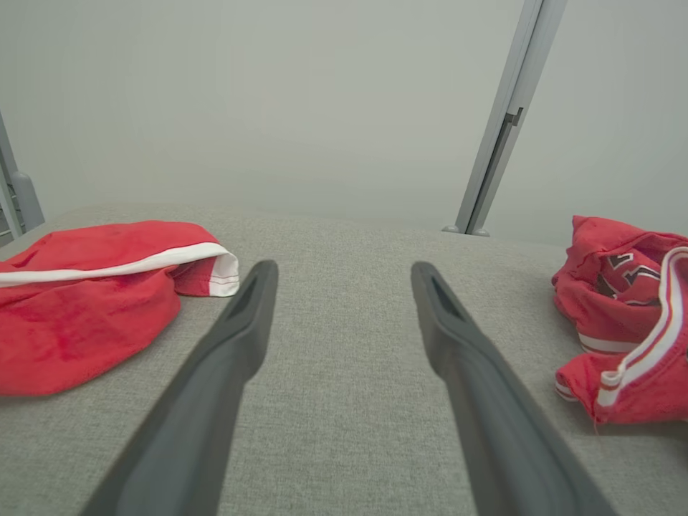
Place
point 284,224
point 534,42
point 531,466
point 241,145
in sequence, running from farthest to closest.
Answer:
point 241,145 → point 534,42 → point 284,224 → point 531,466

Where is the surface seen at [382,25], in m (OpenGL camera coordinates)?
(0.064, 0.393, -0.578)

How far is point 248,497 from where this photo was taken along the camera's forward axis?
0.601ft

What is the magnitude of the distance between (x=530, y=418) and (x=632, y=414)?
0.223 meters

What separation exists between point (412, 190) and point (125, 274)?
0.584 meters

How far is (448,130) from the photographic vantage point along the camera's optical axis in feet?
2.179

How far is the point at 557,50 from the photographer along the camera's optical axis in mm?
581

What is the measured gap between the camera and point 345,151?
69.7cm

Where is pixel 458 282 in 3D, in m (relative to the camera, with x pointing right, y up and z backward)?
(0.114, -0.025, -0.351)

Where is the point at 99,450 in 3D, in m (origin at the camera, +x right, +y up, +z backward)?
(-0.134, -0.105, -0.194)

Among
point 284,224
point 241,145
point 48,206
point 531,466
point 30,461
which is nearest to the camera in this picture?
point 531,466

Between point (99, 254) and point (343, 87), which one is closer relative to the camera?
point (99, 254)

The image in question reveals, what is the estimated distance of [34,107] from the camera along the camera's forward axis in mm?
683

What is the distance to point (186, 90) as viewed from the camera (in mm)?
654

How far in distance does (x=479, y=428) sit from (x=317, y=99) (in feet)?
2.215

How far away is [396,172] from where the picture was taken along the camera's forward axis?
0.714 metres

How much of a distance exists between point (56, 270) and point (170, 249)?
0.073 metres

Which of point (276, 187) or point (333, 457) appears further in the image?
point (276, 187)

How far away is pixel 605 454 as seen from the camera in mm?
216

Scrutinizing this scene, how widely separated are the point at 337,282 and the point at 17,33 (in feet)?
2.560

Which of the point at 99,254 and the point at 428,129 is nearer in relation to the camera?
the point at 99,254

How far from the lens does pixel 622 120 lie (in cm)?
63.2

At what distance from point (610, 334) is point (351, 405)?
8.03 inches
